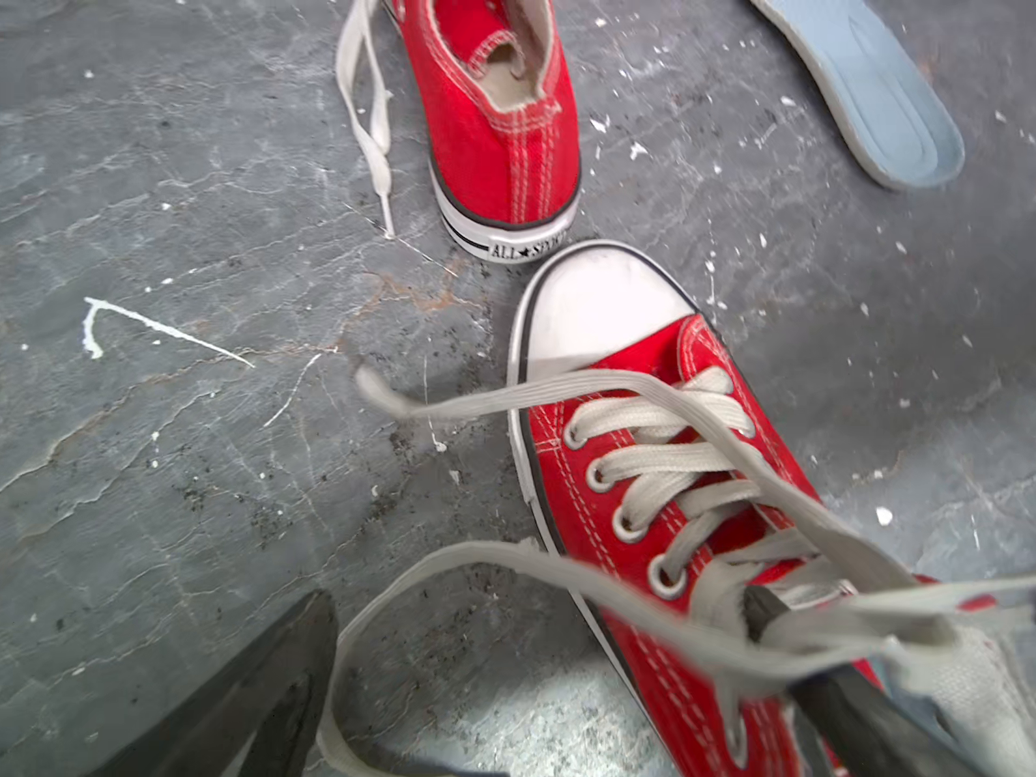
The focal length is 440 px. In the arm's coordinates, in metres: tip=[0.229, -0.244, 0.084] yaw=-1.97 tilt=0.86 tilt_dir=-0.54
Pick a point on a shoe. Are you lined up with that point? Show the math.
Shoe: at (485, 47)
Where the gripper would land if it went straight down: (504, 595)
Offset right in the image ~ -0.016 m
Offset up in the image ~ 0.211 m
Image right, in the arm's axes = (cos(yaw), sin(yaw)) = (cos(-1.97), sin(-1.97)) = (-0.389, -0.921)
Image up, in the arm's axes = (-sin(yaw), cos(yaw)) = (0.921, -0.389)
Move = offset right * image right + offset up * image up = -0.016 * (-0.389, -0.921) + 0.211 * (0.921, -0.389) = (0.201, -0.067) m
New position = tip + move = (0.229, -0.244) + (0.201, -0.067) = (0.430, -0.311) m
Length of the move = sqrt(0.201**2 + (-0.067)**2) = 0.212 m
Lined up (within 0.02 m)? 0.212 >= 0.02, so no
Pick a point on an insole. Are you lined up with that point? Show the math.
Insole: at (894, 120)
Where the gripper would land if it went straight down: (504, 595)
Offset right in the image ~ 0.230 m
Offset up in the image ~ 0.240 m
Image right, in the arm's axes = (cos(yaw), sin(yaw)) = (cos(-1.97), sin(-1.97)) = (-0.389, -0.921)
Image up, in the arm's axes = (-sin(yaw), cos(yaw)) = (0.921, -0.389)
Move = offset right * image right + offset up * image up = 0.230 * (-0.389, -0.921) + 0.240 * (0.921, -0.389) = (0.132, -0.305) m
New position = tip + move = (0.229, -0.244) + (0.132, -0.305) = (0.361, -0.549) m
Length of the move = sqrt(0.132**2 + (-0.305)**2) = 0.332 m
Lined up (within 0.02 m)? 0.332 >= 0.02, so no
